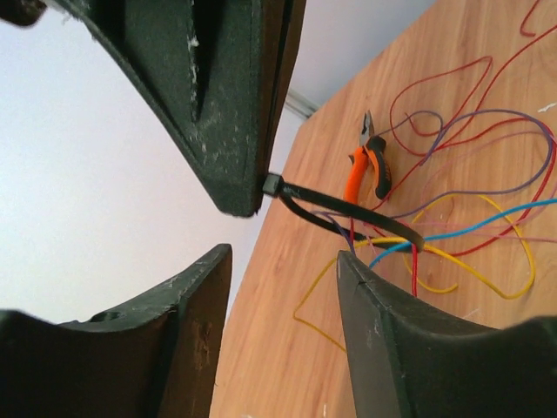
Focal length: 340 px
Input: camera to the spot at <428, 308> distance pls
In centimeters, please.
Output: 8.4 cm
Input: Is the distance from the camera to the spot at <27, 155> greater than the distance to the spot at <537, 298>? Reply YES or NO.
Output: YES
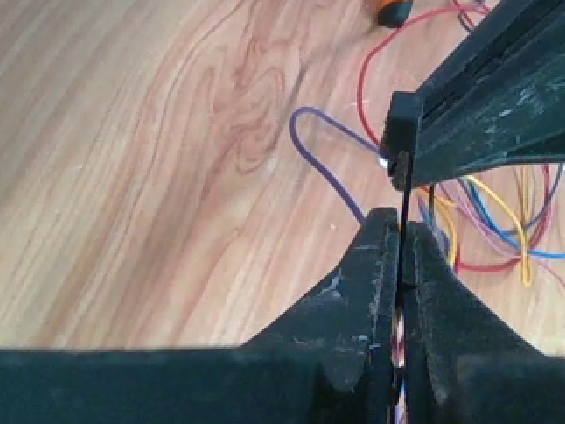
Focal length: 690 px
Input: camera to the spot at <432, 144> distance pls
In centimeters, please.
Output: 13.4 cm
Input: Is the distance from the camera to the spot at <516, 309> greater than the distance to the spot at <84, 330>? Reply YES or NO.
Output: YES
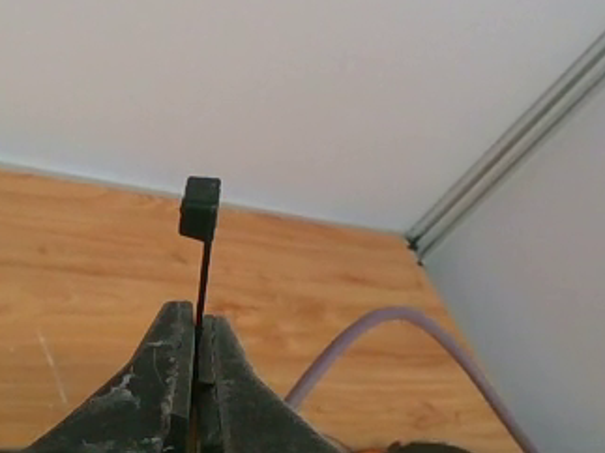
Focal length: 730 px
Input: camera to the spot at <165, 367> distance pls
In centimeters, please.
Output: 10.7 cm
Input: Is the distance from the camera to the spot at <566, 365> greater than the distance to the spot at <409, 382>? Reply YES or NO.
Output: YES
